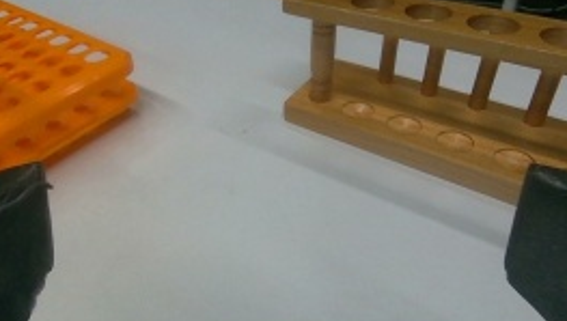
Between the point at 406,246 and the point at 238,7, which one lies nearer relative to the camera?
the point at 406,246

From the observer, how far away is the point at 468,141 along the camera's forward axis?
0.904 ft

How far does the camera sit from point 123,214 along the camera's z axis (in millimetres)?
255

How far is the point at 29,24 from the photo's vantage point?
0.364 m

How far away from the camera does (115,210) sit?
0.258m

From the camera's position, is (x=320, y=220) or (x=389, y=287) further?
(x=320, y=220)

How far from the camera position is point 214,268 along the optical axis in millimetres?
228

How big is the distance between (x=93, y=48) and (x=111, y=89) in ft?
0.101

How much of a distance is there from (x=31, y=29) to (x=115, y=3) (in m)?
0.146

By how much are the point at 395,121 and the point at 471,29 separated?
0.079m

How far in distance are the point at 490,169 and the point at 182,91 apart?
21.4cm

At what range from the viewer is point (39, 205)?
0.244 ft

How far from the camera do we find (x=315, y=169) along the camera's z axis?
0.923ft

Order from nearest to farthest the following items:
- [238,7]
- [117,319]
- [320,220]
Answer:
[117,319] → [320,220] → [238,7]

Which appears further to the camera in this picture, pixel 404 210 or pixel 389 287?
pixel 404 210

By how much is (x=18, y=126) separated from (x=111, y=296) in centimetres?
11.2

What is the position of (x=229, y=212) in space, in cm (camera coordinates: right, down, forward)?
(-3.0, 2.8, 25.6)

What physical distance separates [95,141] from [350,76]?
18.0 cm

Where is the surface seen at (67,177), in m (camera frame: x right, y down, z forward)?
(-0.134, 0.011, 0.278)

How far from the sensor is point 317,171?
279mm

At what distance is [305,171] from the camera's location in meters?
0.280

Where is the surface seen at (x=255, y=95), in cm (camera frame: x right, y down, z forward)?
(-2.1, -4.7, 34.2)

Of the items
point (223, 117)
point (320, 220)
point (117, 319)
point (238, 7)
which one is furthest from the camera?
point (238, 7)
